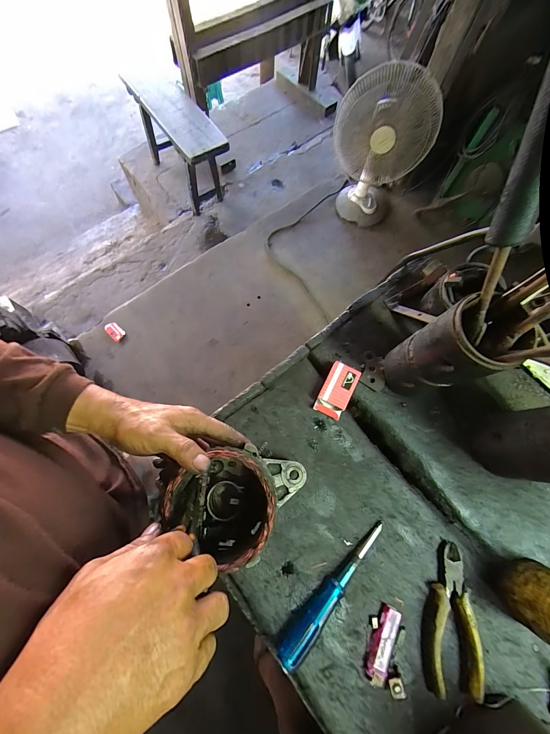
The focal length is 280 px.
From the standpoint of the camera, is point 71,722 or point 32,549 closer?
point 71,722

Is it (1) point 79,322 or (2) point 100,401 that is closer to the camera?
(2) point 100,401

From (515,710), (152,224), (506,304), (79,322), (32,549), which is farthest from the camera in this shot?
(152,224)

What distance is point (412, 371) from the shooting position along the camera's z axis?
35.9 centimetres

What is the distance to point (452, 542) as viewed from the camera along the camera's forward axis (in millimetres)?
375

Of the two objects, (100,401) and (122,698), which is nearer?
(122,698)

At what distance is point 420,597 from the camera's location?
1.200 ft

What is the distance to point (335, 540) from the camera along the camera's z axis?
383 millimetres

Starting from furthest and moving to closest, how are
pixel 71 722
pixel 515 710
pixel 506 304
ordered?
pixel 515 710 → pixel 506 304 → pixel 71 722

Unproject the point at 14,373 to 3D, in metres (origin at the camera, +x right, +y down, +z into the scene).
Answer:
(-0.251, 0.007, 0.271)

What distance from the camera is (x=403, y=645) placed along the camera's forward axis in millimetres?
349

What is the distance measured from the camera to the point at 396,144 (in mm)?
1231

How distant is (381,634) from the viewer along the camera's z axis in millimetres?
347

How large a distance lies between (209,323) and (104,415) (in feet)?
3.68

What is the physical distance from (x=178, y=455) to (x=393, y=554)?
316mm

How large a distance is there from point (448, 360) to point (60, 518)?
37.9cm

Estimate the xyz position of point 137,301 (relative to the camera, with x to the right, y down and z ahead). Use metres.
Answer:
(-0.657, -0.312, 1.352)

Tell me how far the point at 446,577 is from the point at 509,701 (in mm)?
128

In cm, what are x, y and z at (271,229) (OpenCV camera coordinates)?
(-1.8, -75.5, 155.4)

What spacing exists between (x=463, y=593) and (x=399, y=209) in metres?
1.83

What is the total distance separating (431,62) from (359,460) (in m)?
1.75

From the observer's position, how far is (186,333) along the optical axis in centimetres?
135.2

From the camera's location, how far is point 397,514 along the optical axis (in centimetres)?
38.9
